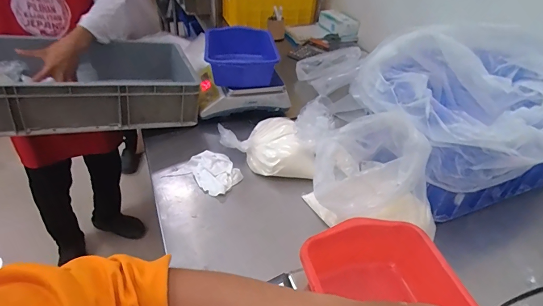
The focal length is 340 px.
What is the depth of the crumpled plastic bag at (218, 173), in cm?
88.8
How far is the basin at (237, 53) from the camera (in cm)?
107.4
